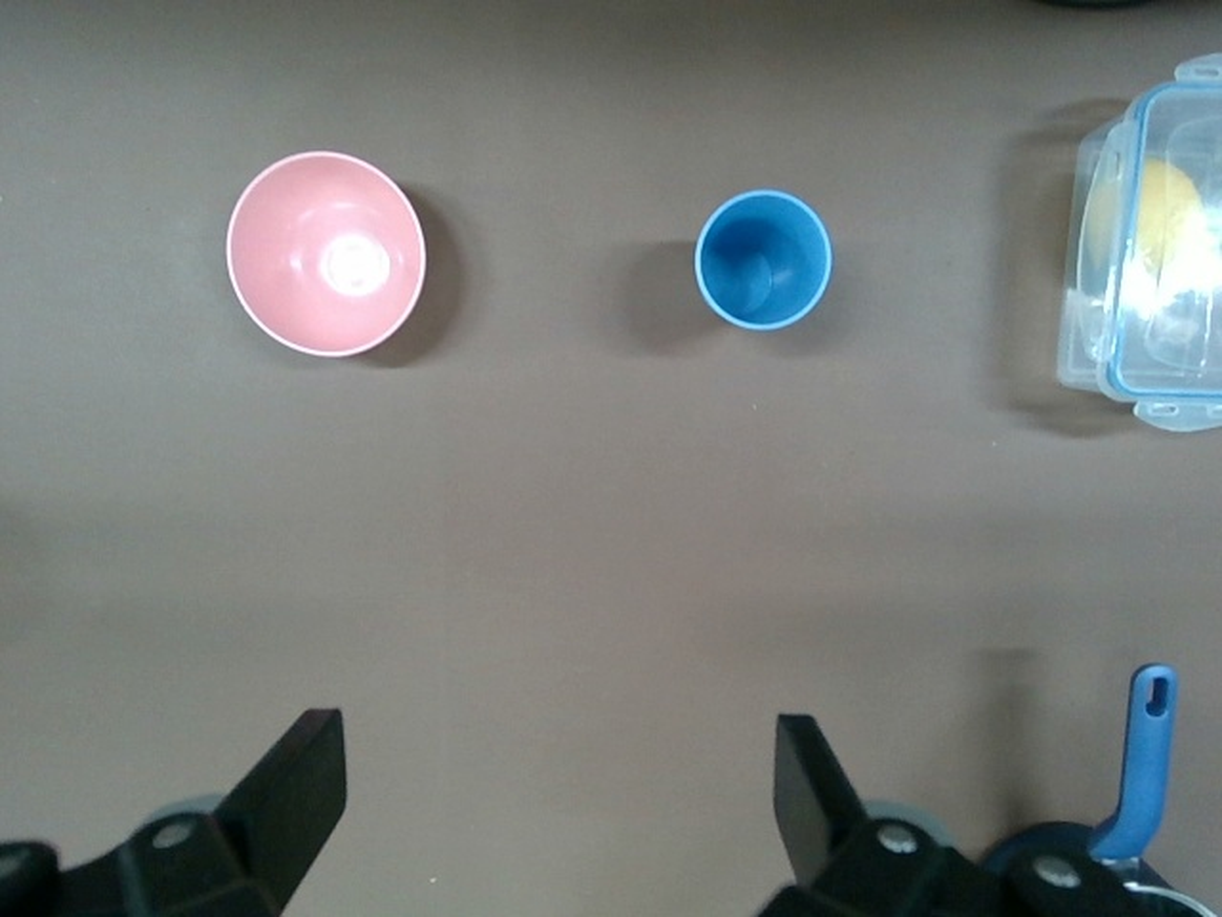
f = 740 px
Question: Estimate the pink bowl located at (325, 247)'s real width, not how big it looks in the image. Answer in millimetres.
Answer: 136 millimetres

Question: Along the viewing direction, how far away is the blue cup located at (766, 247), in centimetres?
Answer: 51.9 centimetres

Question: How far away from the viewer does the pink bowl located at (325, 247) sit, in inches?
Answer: 21.2 inches

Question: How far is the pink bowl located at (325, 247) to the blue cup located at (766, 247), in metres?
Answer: 0.319 metres

